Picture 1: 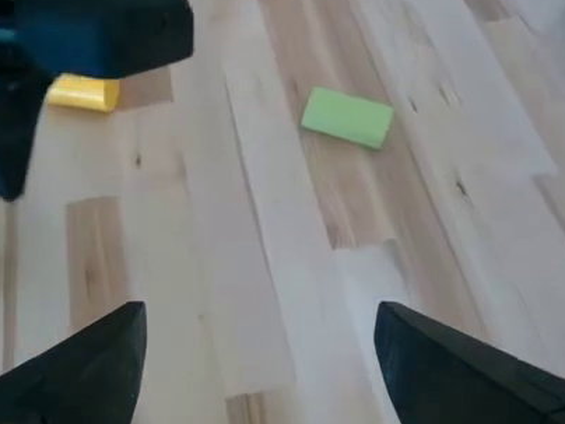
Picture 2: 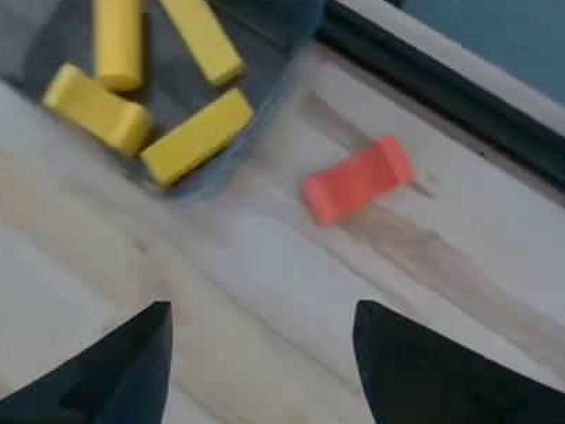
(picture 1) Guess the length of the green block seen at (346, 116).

about 6.4 centimeters

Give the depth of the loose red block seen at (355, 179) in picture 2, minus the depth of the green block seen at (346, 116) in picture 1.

-5.7 centimeters

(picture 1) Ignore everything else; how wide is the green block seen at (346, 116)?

about 3.4 centimeters

